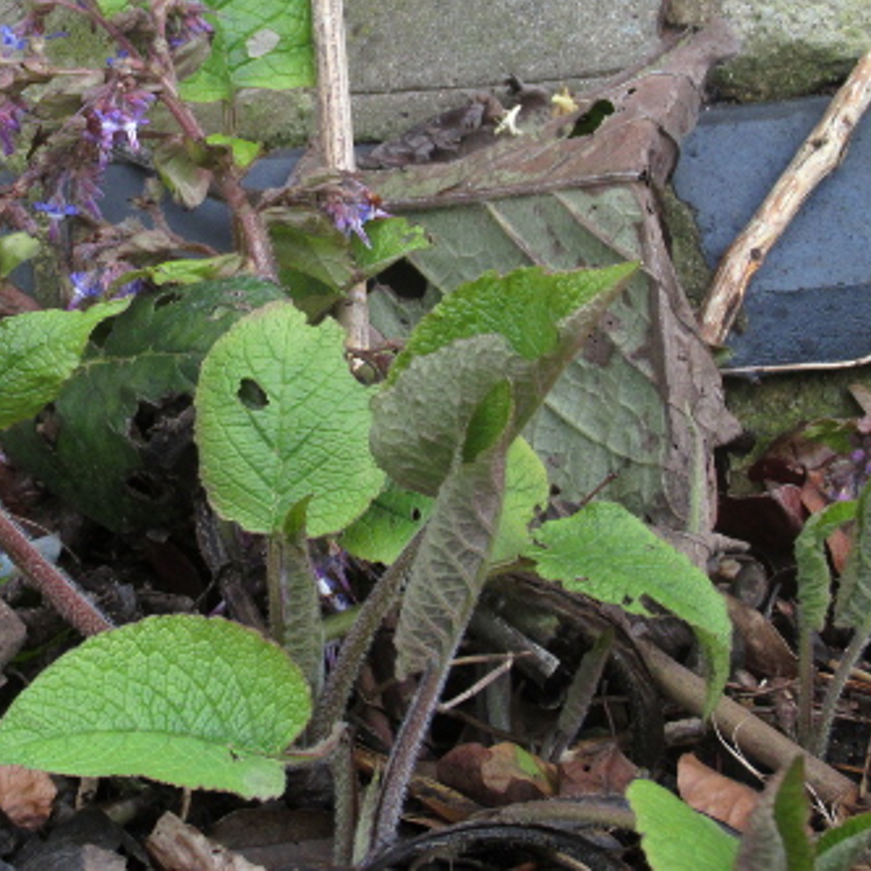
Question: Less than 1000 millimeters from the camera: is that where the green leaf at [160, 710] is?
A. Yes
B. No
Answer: A

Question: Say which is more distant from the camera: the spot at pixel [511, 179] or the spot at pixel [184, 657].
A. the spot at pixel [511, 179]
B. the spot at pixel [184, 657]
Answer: A

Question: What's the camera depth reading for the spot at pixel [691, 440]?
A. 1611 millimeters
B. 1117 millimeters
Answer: B

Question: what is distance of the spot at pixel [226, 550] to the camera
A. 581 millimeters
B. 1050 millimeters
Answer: B

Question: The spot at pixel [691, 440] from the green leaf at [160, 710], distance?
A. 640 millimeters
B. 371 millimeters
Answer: B

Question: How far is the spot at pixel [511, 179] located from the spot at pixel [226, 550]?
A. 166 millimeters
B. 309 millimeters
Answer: B

